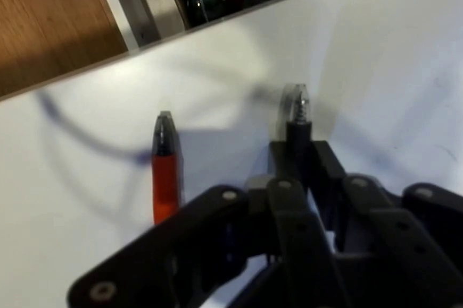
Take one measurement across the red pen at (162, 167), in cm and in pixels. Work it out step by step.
Real span: about 1.0 cm
Edge pixels: (152, 168), (178, 167)
Apparent span = sqrt((178 - 152)^2 + (168 - 167)^2) = 26 px
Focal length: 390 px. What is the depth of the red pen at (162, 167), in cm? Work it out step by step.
Distance from the camera = focal length * real span / apparent span = 390 * 1.0 / 26 = 15.0 cm
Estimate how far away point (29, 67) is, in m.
0.841
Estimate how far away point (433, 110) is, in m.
0.175
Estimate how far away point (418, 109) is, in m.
0.174
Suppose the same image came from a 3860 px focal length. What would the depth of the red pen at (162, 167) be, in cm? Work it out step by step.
Distance from the camera = focal length * real span / apparent span = 3860 * 1.0 / 26 = 148.5 cm
